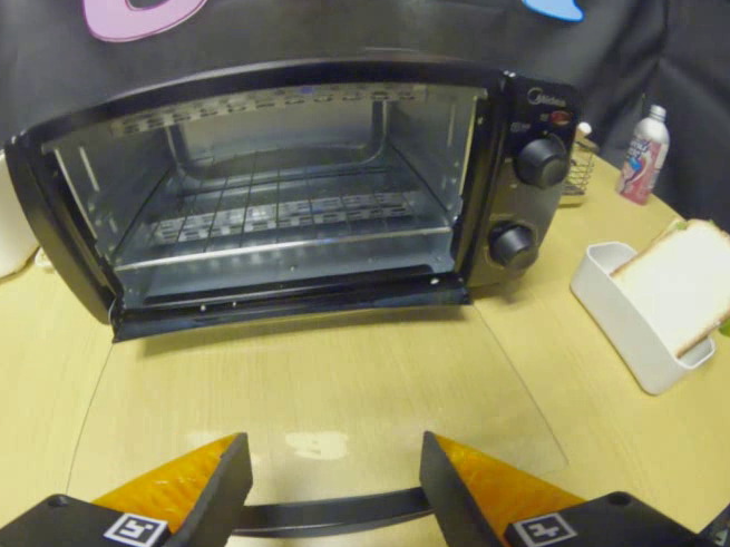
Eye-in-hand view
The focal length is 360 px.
Input: what is distance of pixel (460, 232) to the camera
Tell me briefly.
Output: Roughly 23.9 centimetres from the viewpoint.
Input: Camera distance of the white holder at (630, 329)? Tell me briefly.
Output: Somewhere near 23.0 centimetres.
Input: Please tell me the depth of pixel (235, 108) as seen from the camera. Tell me briefly.
Output: It's roughly 15.3 centimetres from the lens.
Input: how far is the white holder at (630, 329) from pixel (493, 418) in real life
Tell me briefly.
Output: Around 14.1 centimetres, point to point.
